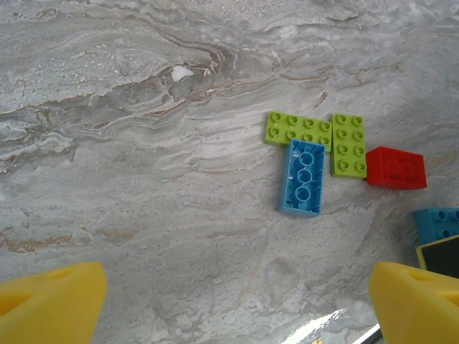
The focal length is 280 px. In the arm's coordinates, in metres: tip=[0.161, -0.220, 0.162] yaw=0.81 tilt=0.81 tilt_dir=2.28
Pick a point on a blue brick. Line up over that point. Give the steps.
Blue brick: pixel (305, 157)
Spot straight below the gripper: (219, 277)
Offset right in the picture ≈ 0.075 m
Offset up in the picture ≈ 0.100 m
Picture right, in the arm's axes = (cos(yaw), sin(yaw)) = (cos(0.81), sin(0.81)) = (0.689, 0.724)
Picture up, in the arm's axes = (-sin(yaw), cos(yaw)) = (-0.724, 0.689)
Move = offset right * picture right + offset up * picture up = 0.075 * (0.689, 0.724) + 0.100 * (-0.724, 0.689) = (-0.021, 0.123) m
Goal = tip + move = (0.161, -0.220) + (-0.021, 0.123) = (0.140, -0.097) m
Length of the move = sqrt((-0.021)^2 + 0.123^2) = 0.125 m
Lined up already (within 0.02 m)? 0.125 >= 0.02, so no
